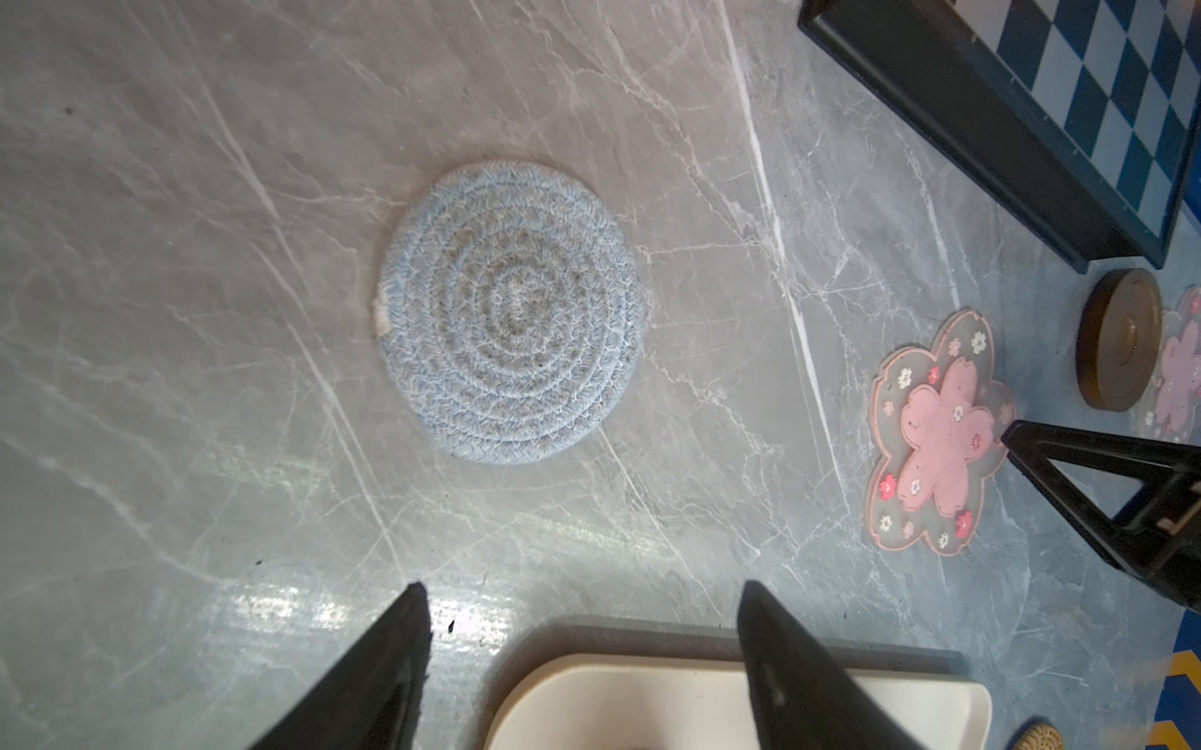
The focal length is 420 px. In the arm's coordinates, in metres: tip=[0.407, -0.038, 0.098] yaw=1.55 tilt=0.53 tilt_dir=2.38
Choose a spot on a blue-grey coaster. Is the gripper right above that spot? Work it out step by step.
Blue-grey coaster: pixel (510, 311)
Where the gripper would land: (505, 483)
Error right in the picture: about 0.002 m
Error up in the picture: about 0.065 m
Picture right, in the arm's axes = (cos(yaw), sin(yaw)) = (cos(1.55), sin(1.55)) = (0.021, 1.000)
Picture up, in the arm's axes = (-sin(yaw), cos(yaw)) = (-1.000, 0.021)
Move = error right * picture right + error up * picture up = 0.002 * (0.021, 1.000) + 0.065 * (-1.000, 0.021) = (-0.065, 0.003) m
Target = tip + move = (0.407, -0.038) + (-0.065, 0.003) = (0.342, -0.035) m
Length of the move = sqrt((-0.065)^2 + 0.003^2) = 0.065 m
Lined up (within 0.02 m)? 0.065 >= 0.02, so no
